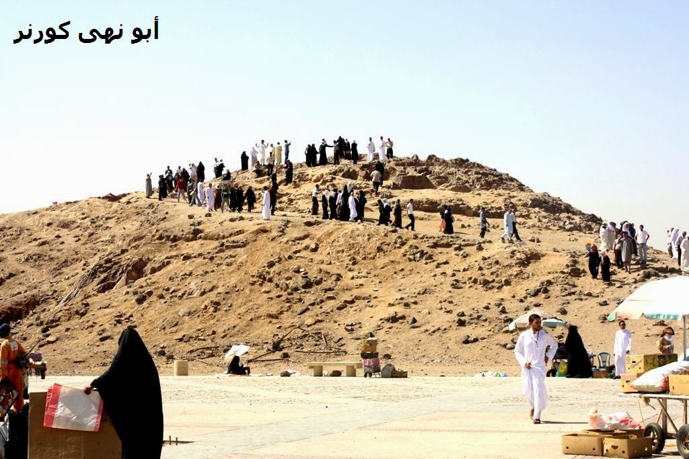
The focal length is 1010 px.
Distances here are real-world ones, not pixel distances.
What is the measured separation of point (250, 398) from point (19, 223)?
34.6m

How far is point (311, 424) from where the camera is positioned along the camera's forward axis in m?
13.5

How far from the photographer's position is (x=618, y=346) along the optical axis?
2111cm

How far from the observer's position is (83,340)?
35.5m

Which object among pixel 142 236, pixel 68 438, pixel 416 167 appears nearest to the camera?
pixel 68 438

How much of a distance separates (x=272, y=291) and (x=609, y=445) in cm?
2559

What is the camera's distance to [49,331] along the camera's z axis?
123 ft

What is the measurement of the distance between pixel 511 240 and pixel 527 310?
5.80 metres

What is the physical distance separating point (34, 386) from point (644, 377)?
16.2 meters

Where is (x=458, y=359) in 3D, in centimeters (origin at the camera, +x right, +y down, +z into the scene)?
(321, 366, 2845)

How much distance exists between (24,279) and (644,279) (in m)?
26.2

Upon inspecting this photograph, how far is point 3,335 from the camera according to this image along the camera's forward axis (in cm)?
1194

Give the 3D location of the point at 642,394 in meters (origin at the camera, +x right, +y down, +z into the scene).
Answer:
(3.14, 1.74, 10.64)

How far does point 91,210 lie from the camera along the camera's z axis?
163ft

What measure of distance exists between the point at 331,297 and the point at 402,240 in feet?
12.8

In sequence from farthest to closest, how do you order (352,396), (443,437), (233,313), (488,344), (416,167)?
(416,167) → (233,313) → (488,344) → (352,396) → (443,437)

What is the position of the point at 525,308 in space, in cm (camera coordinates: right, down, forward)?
(551, 242, 3080)

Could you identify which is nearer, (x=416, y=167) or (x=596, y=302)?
(x=596, y=302)

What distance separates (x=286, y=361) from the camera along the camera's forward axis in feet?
101

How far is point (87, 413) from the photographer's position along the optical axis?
8391mm

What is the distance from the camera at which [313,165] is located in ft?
165

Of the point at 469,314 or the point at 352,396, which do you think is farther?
the point at 469,314

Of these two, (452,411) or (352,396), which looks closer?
(452,411)
